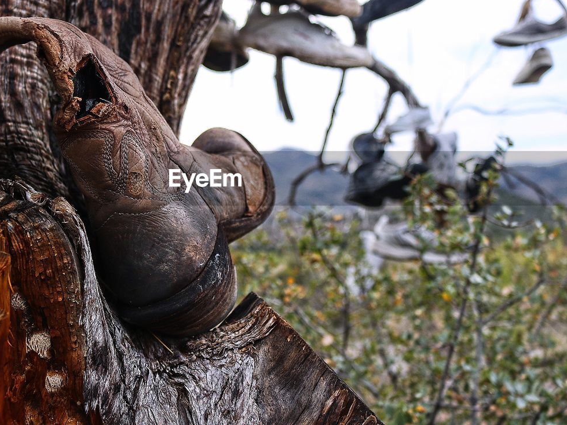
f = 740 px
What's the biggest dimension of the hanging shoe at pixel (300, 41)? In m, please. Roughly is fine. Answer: My estimate is 0.3 m.
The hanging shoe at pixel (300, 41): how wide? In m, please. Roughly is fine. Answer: Around 0.1 m across.
